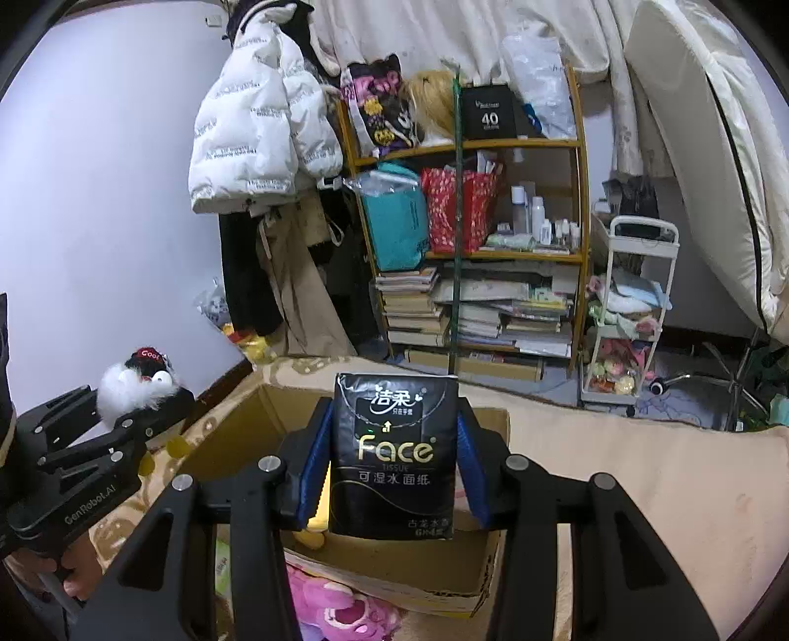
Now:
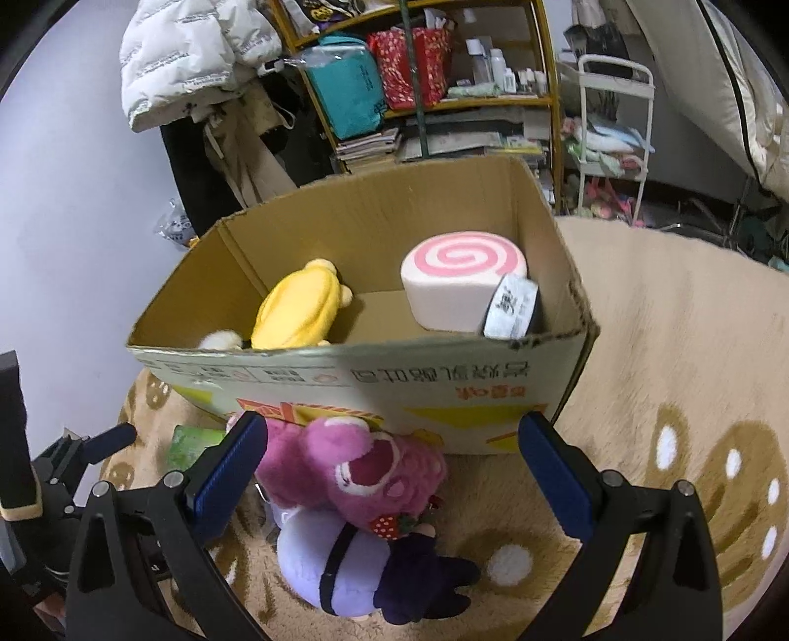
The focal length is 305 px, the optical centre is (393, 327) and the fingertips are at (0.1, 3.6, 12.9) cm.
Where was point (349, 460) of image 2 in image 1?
[335, 609]
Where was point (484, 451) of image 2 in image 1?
[429, 614]
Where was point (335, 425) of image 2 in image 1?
[331, 589]
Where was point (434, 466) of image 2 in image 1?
[391, 620]
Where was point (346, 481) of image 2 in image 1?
[331, 618]
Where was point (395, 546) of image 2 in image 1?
out of view
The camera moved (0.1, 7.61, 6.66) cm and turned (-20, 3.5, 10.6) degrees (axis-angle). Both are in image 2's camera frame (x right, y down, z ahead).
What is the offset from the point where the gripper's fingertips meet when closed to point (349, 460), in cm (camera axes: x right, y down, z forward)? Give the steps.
In image 1: (335, 609)
Lens distortion: too large to triangulate
Depth ≈ 12.0 cm
Right of the camera ≈ -1.9 cm
Down from the camera ≈ 5.7 cm
From the fingertips = (right, down, depth) - fingertips = (-1.9, 5.7, 12.0) - (0.1, 3.6, 12.9) = (-2.0, 2.1, -0.9) cm
Would the fingertips close on that exact spot? maybe
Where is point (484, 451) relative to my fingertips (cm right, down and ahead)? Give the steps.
In image 1: (429, 614)
Lens distortion: too large to triangulate
Depth ≈ 15.4 cm
Right of the camera ≈ 5.0 cm
Down from the camera ≈ 6.9 cm
From the fingertips = (right, down, depth) - fingertips = (5.0, 6.9, 15.4) - (0.1, 3.6, 12.9) = (4.9, 3.3, 2.5) cm
Would the fingertips close on that exact spot? no
